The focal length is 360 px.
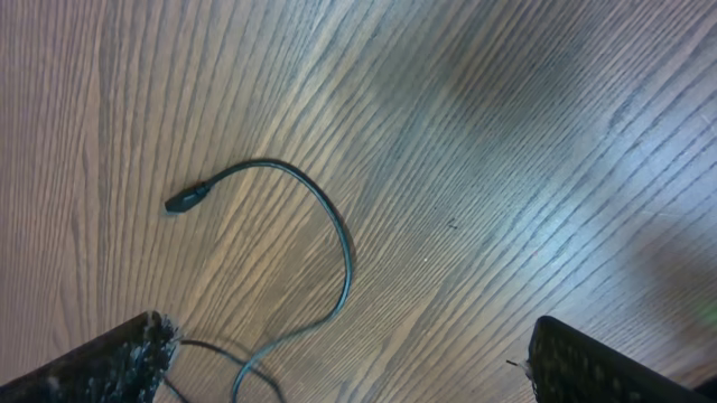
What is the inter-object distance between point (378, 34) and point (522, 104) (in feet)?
0.30

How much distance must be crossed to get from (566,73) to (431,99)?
73 mm

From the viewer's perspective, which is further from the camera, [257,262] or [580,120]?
[257,262]

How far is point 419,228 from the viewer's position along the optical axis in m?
0.26

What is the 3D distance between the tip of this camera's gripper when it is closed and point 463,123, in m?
0.16

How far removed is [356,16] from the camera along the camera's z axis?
0.20 metres

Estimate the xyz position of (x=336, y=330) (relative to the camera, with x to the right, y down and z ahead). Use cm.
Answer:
(-1.6, 11.4, 31.6)

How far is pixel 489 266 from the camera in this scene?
260mm

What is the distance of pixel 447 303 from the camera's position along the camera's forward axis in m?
0.28

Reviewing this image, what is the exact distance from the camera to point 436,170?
0.23 meters

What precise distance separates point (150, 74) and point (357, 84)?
0.14 metres

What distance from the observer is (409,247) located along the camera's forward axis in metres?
0.27

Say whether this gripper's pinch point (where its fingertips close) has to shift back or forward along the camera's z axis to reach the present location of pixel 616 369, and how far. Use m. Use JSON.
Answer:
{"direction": "back", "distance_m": 0.029}

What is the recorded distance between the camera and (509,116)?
21.2 centimetres

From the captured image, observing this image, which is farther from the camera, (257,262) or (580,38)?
(257,262)

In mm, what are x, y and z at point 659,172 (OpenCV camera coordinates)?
(178, -16, 210)

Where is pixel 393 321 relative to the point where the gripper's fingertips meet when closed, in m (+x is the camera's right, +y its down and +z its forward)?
(0.032, 0.065, 0.205)

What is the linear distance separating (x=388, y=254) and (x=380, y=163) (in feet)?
0.23

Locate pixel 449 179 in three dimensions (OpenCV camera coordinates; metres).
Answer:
(0.061, -0.013, 0.236)

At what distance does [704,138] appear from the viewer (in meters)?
0.20

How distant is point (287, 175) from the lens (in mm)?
256

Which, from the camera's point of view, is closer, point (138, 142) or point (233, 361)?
point (138, 142)

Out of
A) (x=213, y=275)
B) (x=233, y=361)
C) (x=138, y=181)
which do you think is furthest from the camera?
(x=233, y=361)

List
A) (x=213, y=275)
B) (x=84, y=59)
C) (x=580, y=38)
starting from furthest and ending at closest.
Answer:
(x=213, y=275) > (x=84, y=59) > (x=580, y=38)

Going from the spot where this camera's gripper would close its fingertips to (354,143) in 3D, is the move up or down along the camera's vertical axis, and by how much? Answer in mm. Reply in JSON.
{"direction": "up", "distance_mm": 72}

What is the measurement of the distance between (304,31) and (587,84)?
0.16m

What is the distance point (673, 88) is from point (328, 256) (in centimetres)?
23.4
